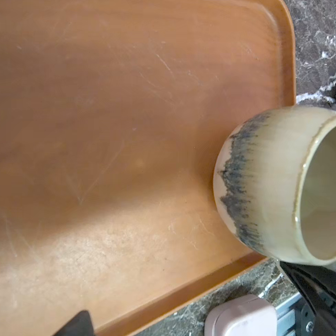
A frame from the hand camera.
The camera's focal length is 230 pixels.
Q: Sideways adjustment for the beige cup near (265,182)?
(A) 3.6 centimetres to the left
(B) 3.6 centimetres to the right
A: (B) 3.6 centimetres to the right
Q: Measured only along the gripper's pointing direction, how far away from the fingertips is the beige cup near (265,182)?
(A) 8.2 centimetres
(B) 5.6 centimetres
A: (B) 5.6 centimetres
